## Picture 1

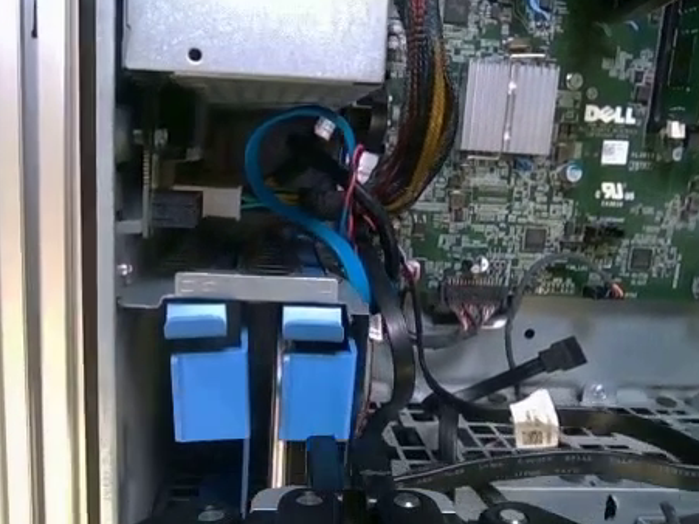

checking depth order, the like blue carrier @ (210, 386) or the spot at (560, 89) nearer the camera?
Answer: The like blue carrier @ (210, 386)
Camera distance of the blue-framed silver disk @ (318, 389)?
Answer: About 17.1 cm
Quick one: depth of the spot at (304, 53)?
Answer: About 14.6 cm
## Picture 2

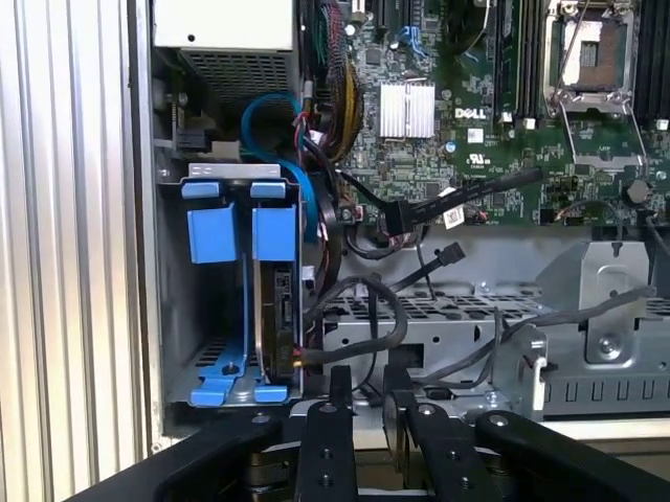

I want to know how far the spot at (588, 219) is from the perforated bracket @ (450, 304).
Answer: About 15.0 cm
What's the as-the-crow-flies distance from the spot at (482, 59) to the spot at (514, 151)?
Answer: About 8.0 cm
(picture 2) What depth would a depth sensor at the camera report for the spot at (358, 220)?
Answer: About 34.0 cm
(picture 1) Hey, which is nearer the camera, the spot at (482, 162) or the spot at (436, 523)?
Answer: The spot at (436, 523)
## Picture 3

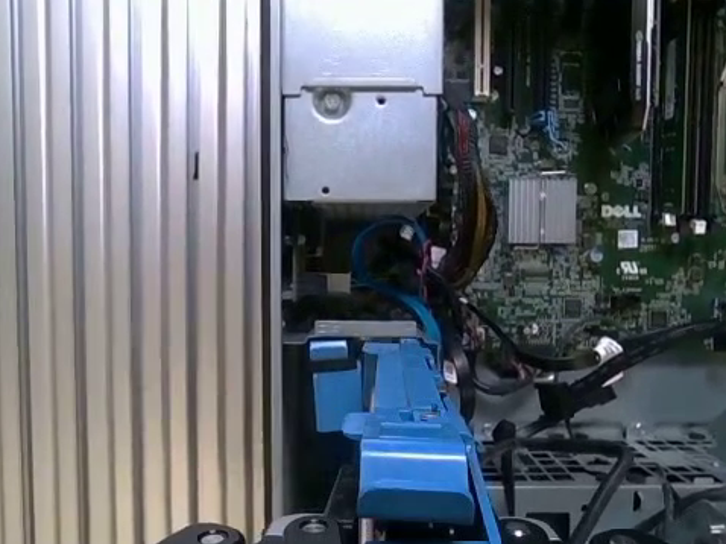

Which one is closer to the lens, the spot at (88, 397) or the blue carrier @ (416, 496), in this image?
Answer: The blue carrier @ (416, 496)
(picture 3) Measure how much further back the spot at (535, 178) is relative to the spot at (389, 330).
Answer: About 12.7 cm
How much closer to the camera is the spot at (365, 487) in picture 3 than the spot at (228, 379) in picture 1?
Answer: 6.3 cm
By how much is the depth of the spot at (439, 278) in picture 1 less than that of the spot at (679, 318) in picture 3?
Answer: 8.5 cm
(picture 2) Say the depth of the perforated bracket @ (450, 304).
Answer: About 32.6 cm
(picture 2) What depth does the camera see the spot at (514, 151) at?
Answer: About 34.5 cm
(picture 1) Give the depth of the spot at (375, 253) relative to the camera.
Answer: About 23.0 cm
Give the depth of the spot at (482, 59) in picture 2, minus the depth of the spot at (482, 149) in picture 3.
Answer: -5.8 cm
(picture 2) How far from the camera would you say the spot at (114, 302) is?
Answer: About 35.3 cm
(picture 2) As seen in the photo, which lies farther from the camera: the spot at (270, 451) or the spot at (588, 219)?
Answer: The spot at (588, 219)
